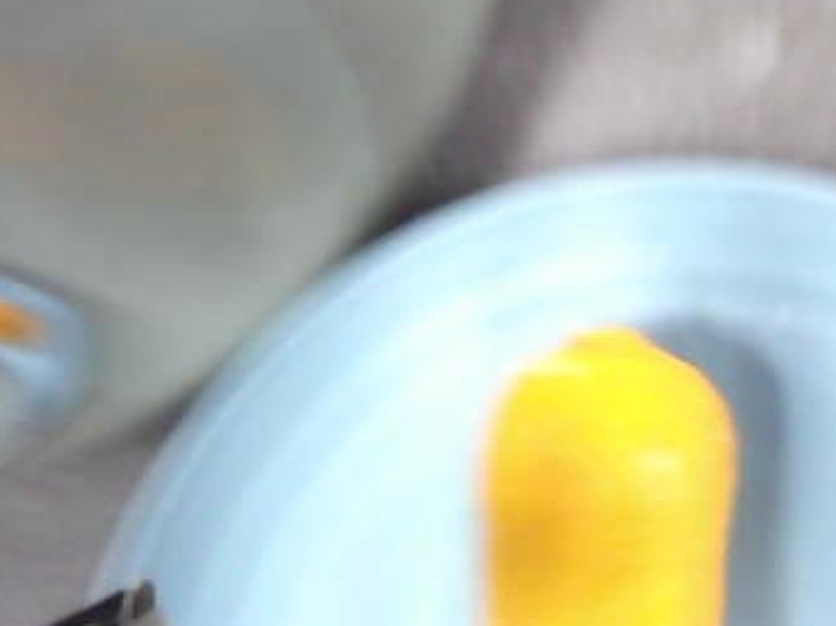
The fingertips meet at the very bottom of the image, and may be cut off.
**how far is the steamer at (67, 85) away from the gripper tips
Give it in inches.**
3.6 in

